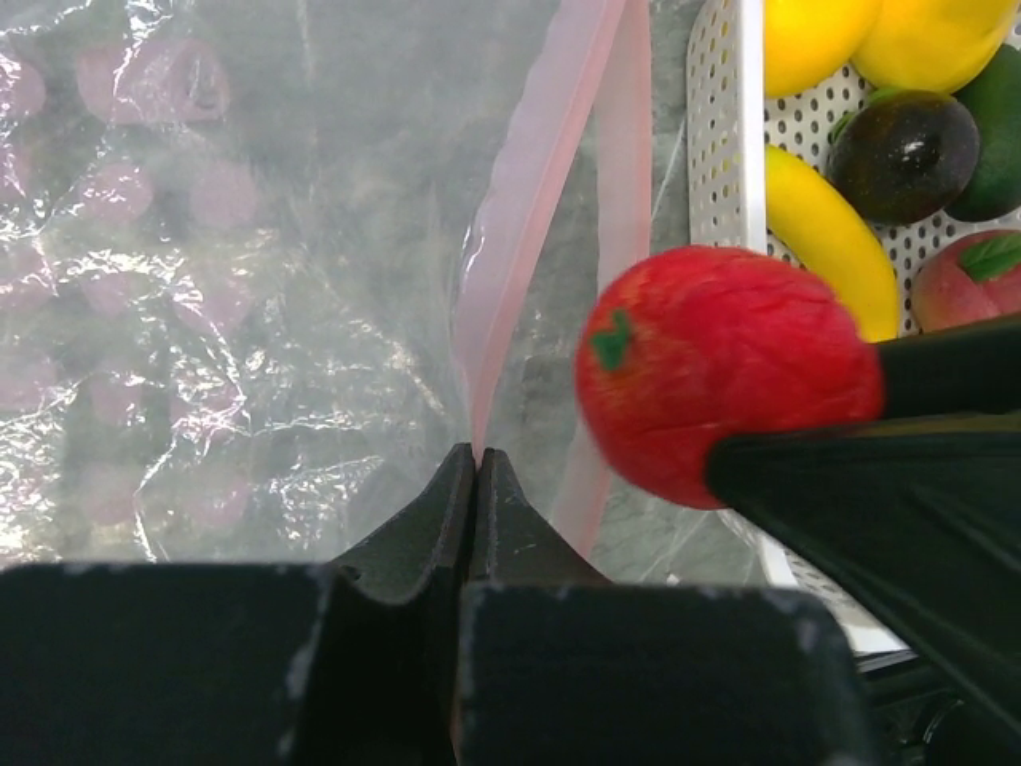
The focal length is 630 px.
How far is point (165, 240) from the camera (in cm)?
26.9
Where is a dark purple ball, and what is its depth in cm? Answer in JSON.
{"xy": [902, 152], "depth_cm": 29.4}
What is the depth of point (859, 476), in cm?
11.3
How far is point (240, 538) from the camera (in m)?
0.288
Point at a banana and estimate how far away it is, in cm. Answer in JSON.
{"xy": [830, 240], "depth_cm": 31.1}
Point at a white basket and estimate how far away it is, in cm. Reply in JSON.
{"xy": [721, 160], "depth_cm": 26.6}
